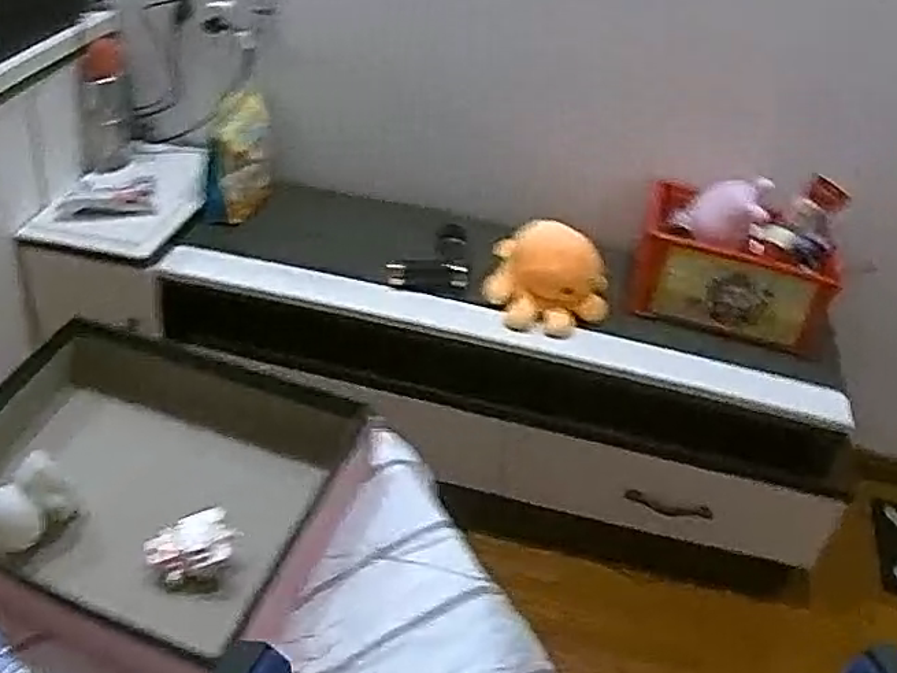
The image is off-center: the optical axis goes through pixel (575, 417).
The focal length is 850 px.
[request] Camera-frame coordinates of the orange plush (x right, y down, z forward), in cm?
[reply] (-2.0, -25.0, 129.5)
